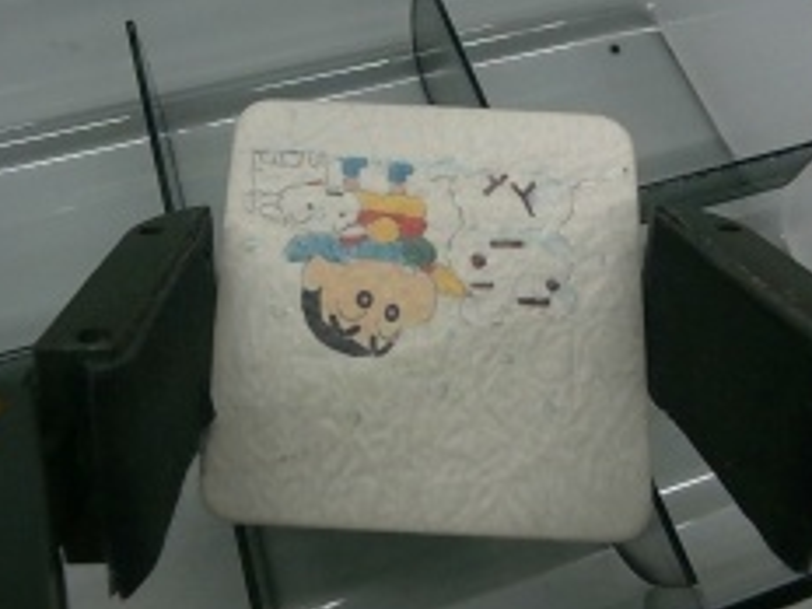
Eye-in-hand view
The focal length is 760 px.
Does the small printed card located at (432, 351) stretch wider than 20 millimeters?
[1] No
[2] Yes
2
